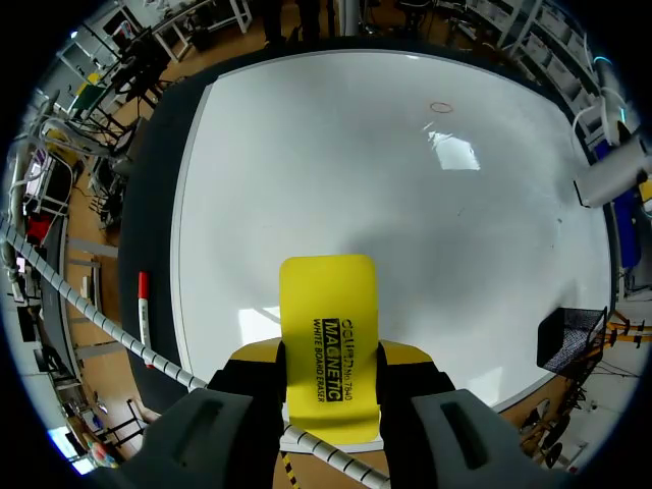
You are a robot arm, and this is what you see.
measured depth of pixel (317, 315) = 10 cm.
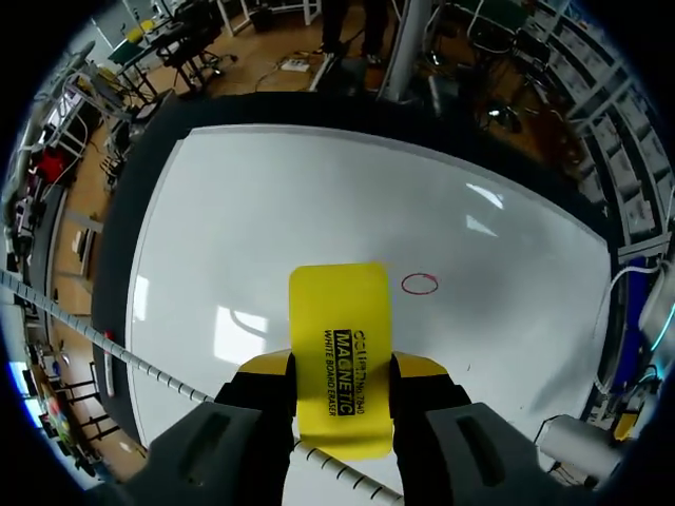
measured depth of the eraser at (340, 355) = 9 cm.
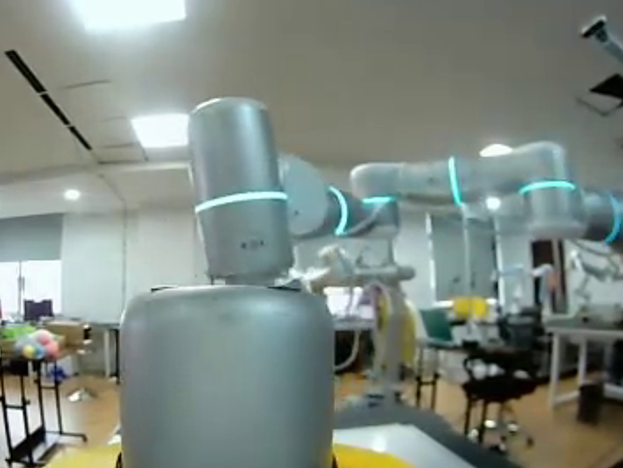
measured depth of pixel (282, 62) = 245 cm.
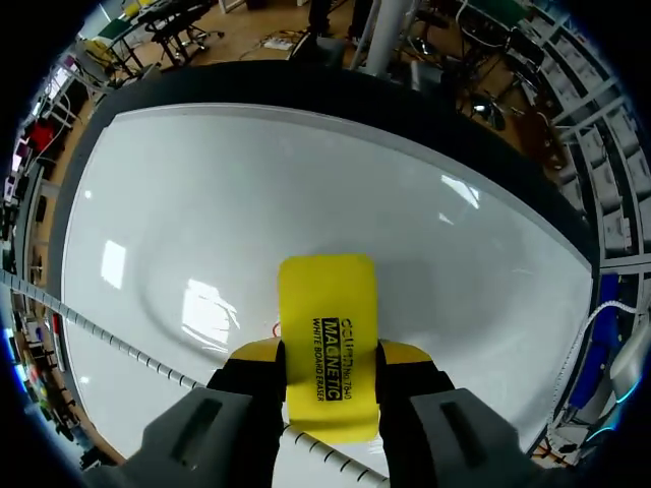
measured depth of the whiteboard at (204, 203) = 14 cm.
